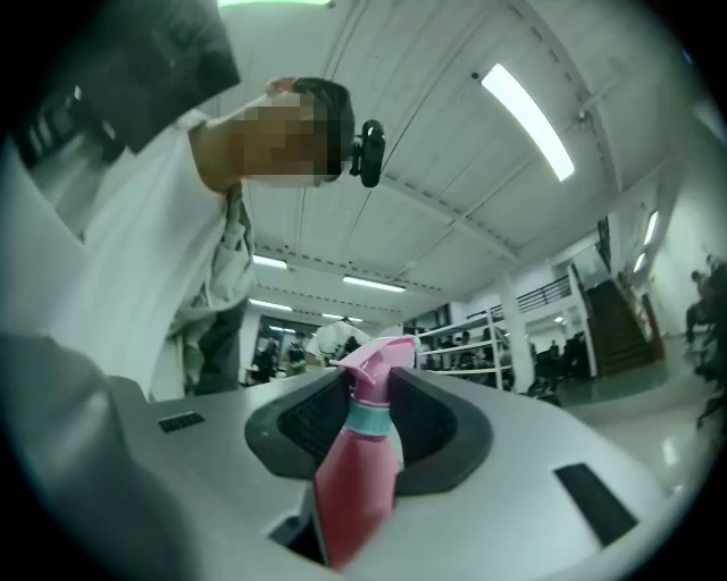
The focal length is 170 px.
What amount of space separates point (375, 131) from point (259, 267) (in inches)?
159.54

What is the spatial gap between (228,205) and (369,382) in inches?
14.19

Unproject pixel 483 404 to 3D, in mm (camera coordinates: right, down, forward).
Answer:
(49, 51, 56)

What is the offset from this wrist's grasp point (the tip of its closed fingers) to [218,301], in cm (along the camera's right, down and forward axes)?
(-21.7, -3.0, 10.4)

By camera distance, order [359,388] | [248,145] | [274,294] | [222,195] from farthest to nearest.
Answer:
[274,294] → [222,195] → [248,145] → [359,388]

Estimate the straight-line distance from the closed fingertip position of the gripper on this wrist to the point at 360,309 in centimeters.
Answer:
497.3

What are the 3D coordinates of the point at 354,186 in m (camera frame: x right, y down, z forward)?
(-0.149, -1.140, 1.813)

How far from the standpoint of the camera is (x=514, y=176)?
1.38 meters

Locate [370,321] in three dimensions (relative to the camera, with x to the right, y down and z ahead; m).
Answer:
(0.089, 1.094, 5.149)

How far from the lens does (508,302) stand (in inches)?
101.49

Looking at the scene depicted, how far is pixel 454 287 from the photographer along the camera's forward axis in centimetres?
385.4

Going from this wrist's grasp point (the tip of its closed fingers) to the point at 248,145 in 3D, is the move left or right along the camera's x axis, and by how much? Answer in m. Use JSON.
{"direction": "left", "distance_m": 0.151}

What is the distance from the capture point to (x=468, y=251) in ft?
8.82

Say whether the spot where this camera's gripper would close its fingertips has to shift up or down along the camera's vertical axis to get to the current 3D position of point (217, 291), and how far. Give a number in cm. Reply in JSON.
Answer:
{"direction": "up", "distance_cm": 4.5}

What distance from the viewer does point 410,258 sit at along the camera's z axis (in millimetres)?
3016

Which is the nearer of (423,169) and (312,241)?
(423,169)

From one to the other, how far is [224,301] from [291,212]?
2370mm

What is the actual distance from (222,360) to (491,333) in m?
3.29

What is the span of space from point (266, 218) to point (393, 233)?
192.4cm

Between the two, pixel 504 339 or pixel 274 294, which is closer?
pixel 504 339

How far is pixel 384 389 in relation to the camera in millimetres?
97

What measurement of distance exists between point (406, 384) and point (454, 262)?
3387 millimetres

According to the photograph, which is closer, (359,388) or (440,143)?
(359,388)

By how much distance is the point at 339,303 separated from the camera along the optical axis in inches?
195.02

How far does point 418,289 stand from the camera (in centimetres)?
388.9

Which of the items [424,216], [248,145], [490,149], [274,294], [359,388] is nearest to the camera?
[359,388]

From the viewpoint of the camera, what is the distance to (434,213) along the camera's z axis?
6.215 ft
